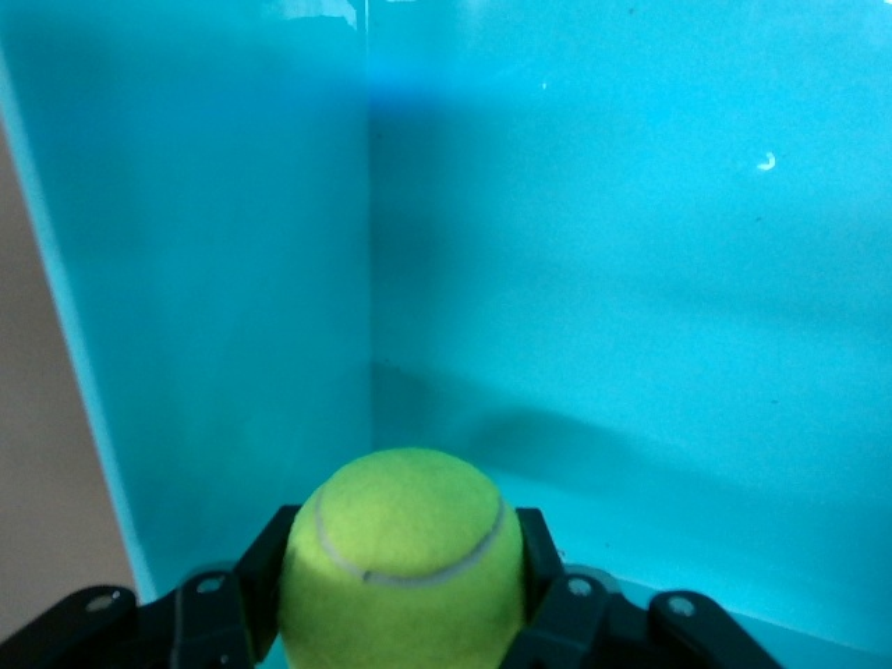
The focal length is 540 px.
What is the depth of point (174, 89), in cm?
10.0
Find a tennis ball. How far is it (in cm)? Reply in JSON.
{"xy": [404, 563], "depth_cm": 11.2}
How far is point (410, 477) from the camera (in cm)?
13.2
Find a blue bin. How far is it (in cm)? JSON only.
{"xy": [565, 244], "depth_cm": 16.6}
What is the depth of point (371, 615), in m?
0.11
